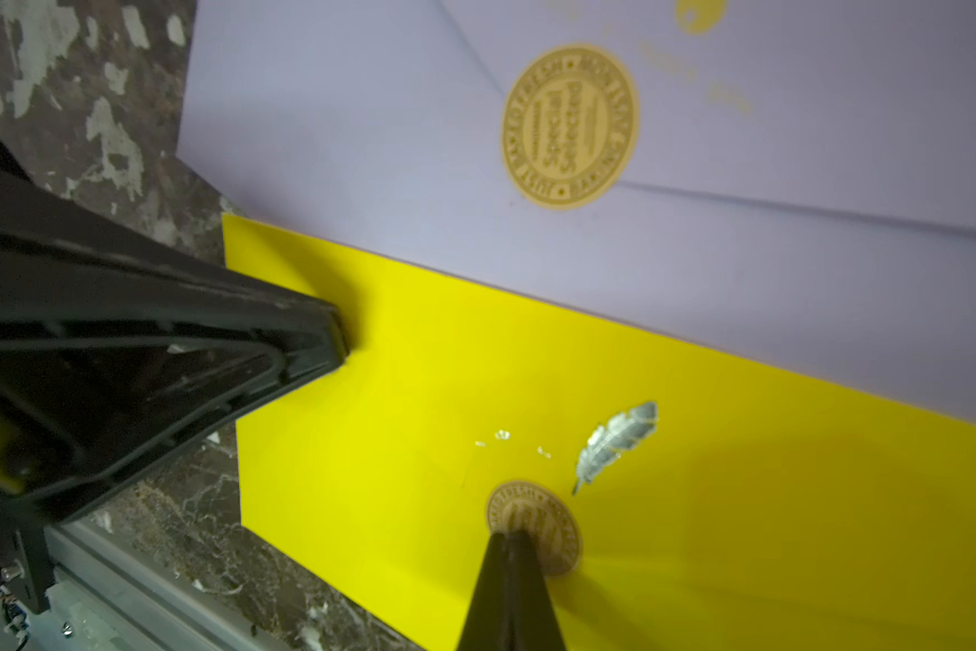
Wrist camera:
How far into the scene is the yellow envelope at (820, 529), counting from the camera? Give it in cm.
6.5 cm

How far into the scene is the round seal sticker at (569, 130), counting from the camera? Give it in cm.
6.9 cm

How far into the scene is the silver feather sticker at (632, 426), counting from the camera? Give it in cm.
7.5 cm

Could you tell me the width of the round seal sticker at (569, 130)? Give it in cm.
2.5 cm

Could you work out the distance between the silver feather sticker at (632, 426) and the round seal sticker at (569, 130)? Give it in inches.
2.1 in

